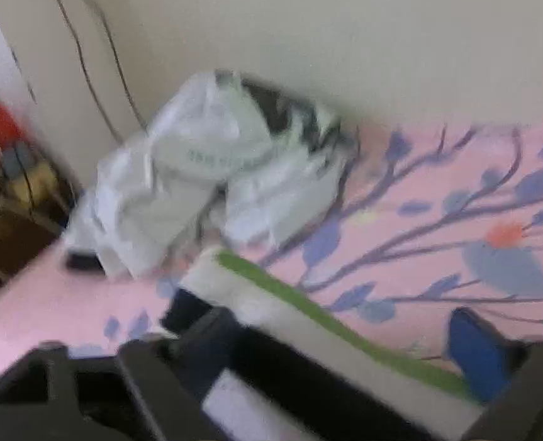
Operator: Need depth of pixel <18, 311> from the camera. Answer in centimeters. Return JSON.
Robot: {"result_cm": 45.4}
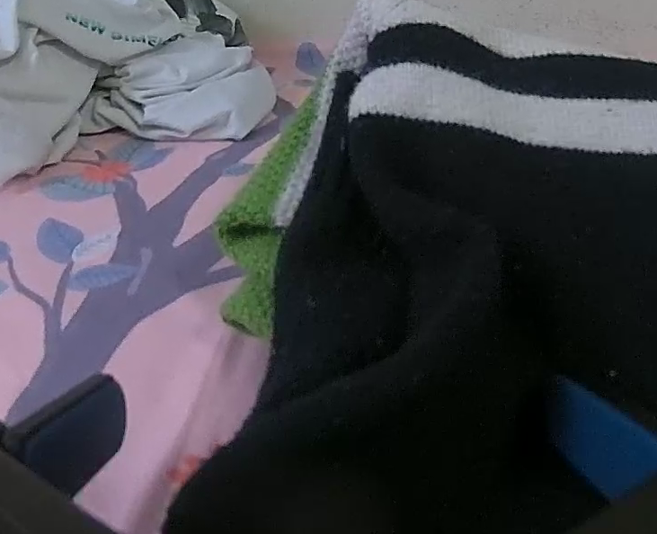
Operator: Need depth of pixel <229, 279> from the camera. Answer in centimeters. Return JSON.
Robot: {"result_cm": 24.2}
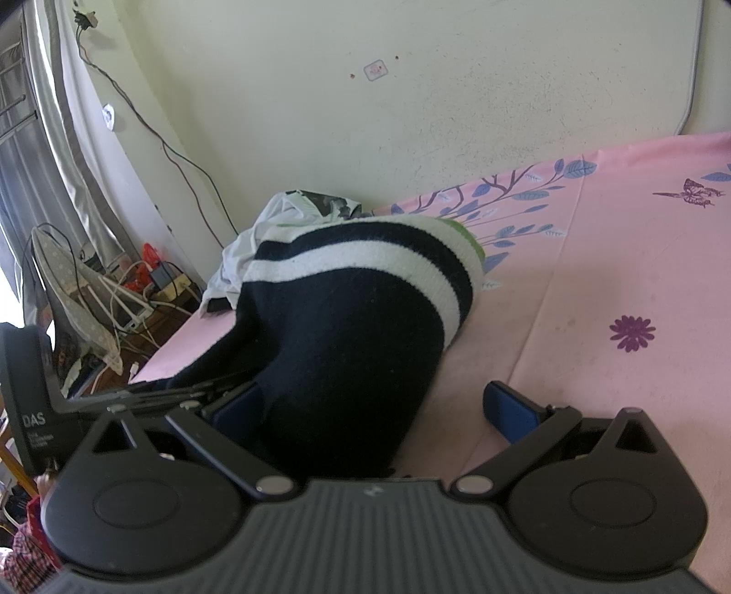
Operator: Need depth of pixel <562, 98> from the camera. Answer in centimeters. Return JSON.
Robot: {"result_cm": 30.2}
